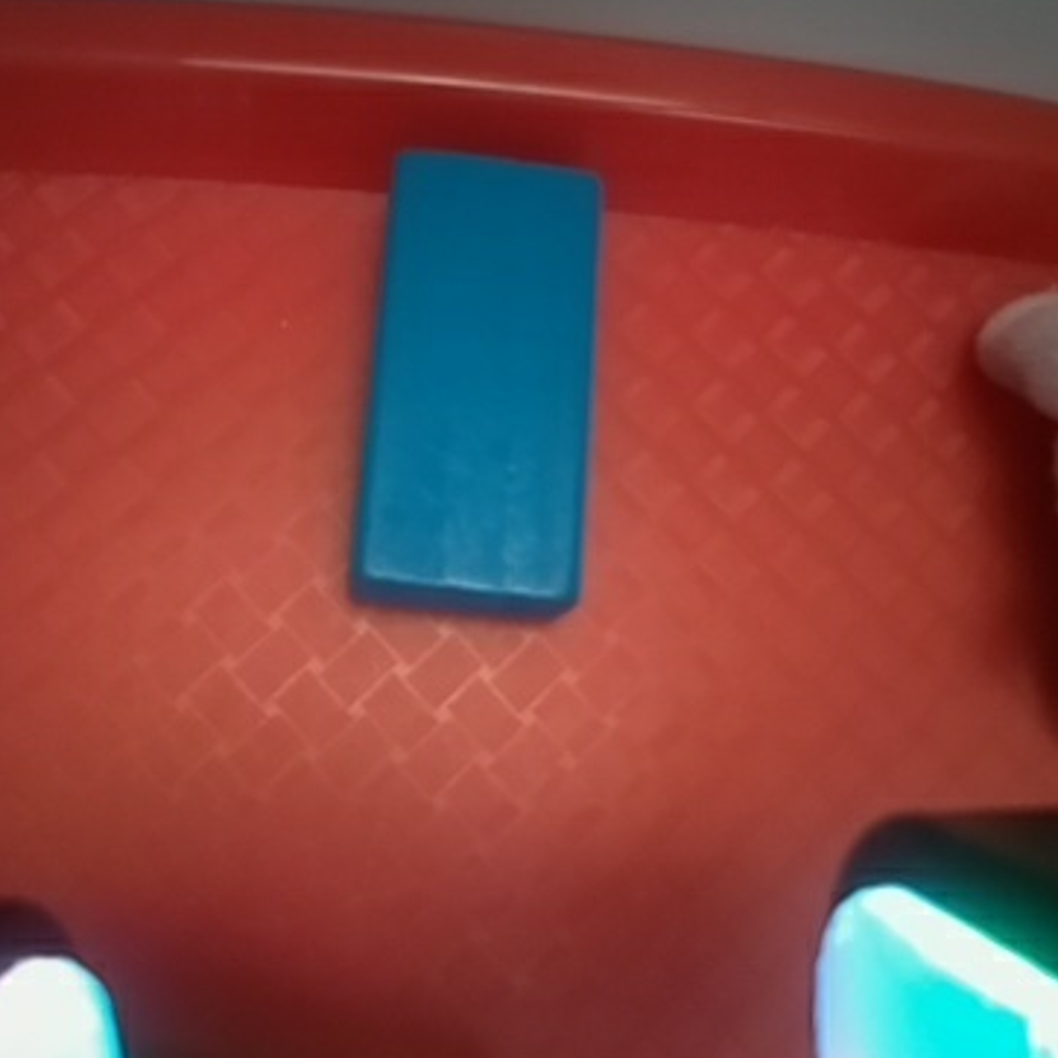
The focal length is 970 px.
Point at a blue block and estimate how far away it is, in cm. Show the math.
Location: (483, 378)
Endpoints: (463, 613), (506, 162)
Span in pixels = sqrt((506 - 463)^2 + (613 - 162)^2) = 453 px
True span: about 6.4 cm
Depth = focal length * true span / span in pixels = 970 * 6.4 / 453 = 13.7 cm
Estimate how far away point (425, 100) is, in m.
0.131
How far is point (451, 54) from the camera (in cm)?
13.0
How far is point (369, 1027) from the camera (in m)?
0.126
